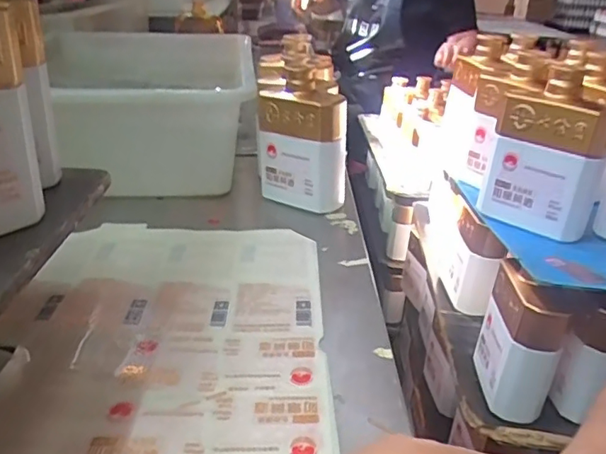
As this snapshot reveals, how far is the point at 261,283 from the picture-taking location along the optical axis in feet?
1.741

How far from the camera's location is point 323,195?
653 mm

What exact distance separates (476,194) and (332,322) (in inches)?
11.82

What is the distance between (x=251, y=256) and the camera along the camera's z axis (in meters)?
0.577

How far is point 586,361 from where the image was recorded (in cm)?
54.6

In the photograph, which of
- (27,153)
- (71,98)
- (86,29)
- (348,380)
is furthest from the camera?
(86,29)

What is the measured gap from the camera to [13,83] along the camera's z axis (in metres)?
0.320

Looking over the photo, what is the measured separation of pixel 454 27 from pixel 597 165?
131.3 centimetres

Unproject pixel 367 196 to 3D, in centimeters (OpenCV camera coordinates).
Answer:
(19.4, -9.2, 164.5)

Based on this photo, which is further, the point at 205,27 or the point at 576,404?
the point at 205,27

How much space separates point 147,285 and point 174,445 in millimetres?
200

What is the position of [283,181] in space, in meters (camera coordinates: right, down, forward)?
(-0.024, -0.056, 0.679)

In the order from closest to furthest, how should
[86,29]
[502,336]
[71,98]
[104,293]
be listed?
1. [104,293]
2. [502,336]
3. [71,98]
4. [86,29]

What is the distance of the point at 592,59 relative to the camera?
2.057 ft

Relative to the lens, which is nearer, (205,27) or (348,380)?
(348,380)

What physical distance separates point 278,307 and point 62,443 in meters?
0.206

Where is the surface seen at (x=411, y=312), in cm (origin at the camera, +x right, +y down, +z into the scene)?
(23.1, 18.1, 116.7)

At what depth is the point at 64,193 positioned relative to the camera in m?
0.418

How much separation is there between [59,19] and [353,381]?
0.872m

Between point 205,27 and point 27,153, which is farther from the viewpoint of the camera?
point 205,27

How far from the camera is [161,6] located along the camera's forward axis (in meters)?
1.519

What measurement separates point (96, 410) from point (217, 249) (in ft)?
0.768

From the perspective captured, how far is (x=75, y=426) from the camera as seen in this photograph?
367mm
